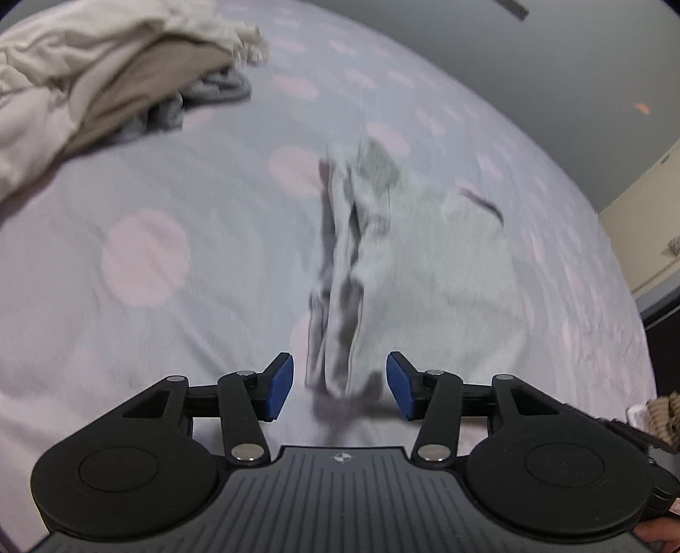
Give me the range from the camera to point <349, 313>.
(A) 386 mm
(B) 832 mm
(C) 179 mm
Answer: C
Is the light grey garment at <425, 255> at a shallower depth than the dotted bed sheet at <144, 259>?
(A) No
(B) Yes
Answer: A
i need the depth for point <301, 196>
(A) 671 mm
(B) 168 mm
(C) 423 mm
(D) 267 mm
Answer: D
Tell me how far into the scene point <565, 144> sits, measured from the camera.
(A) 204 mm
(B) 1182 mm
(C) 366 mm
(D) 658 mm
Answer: B
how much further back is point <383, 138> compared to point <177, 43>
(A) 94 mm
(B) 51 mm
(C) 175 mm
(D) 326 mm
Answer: C
